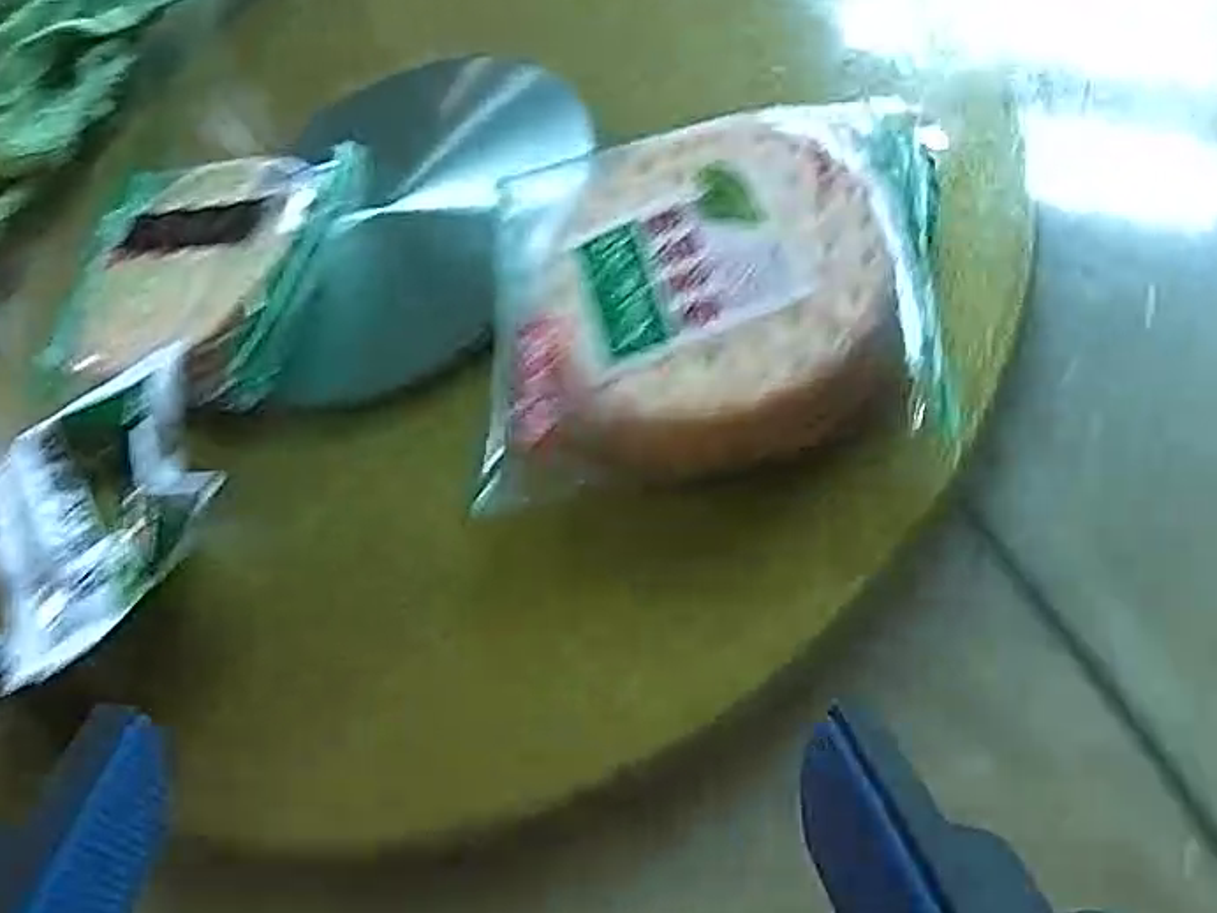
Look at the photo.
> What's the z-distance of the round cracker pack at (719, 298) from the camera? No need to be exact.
Approximately 20cm.
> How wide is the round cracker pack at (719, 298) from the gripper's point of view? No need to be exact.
Approximately 8cm.
